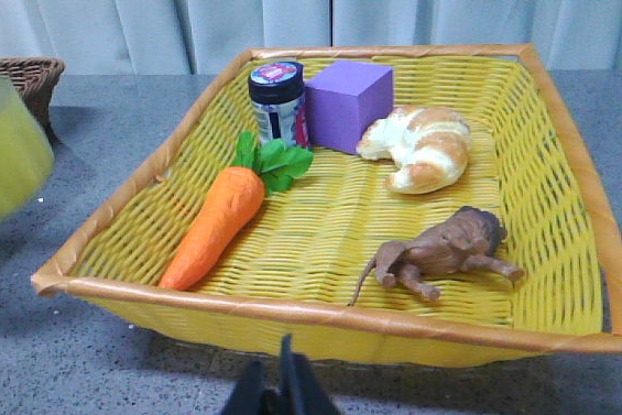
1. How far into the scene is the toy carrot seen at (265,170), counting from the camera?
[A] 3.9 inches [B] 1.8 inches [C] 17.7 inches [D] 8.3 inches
C
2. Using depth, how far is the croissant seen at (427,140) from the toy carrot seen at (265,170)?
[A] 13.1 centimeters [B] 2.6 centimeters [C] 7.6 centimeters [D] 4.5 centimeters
A
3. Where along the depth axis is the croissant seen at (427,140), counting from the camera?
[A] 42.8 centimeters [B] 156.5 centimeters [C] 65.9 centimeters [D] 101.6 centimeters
A
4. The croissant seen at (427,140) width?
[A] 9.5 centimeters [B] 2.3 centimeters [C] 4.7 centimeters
A
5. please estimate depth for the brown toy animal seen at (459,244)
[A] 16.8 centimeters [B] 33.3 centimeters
B
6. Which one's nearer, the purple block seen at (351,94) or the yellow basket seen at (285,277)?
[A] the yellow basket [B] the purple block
A
